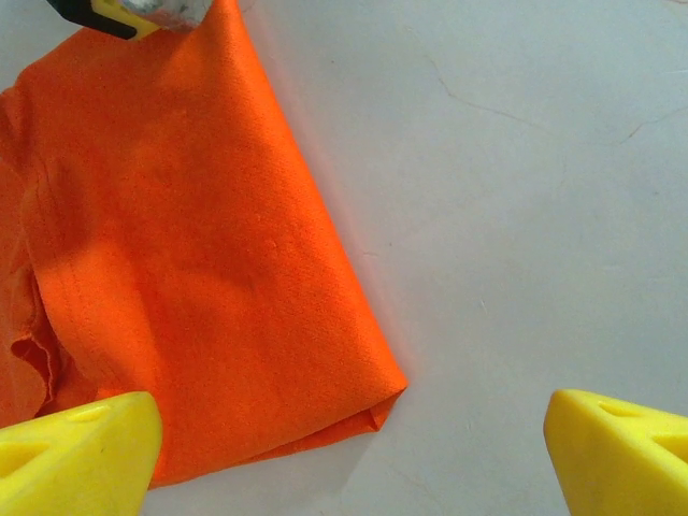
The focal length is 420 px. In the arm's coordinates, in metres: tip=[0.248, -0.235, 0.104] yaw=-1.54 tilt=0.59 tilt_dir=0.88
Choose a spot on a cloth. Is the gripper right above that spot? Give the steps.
Cloth: at (175, 268)
Spot straight below the gripper: (446, 328)
Gap right in the image: about -0.129 m
Gap up in the image: about 0.023 m
Image right, in the arm's axes = (cos(yaw), sin(yaw)) = (cos(-1.54), sin(-1.54)) = (0.031, -1.000)
Image up, in the arm's axes = (-sin(yaw), cos(yaw)) = (1.000, 0.031)
Move = gap right * image right + gap up * image up = -0.129 * (0.031, -1.000) + 0.023 * (1.000, 0.031) = (0.019, 0.130) m
Target = tip + move = (0.248, -0.235) + (0.019, 0.130) = (0.267, -0.105) m
Distance to move = sqrt(0.019^2 + 0.130^2) = 0.131 m
Lined up (within 0.02 m)? 0.131 >= 0.02, so no
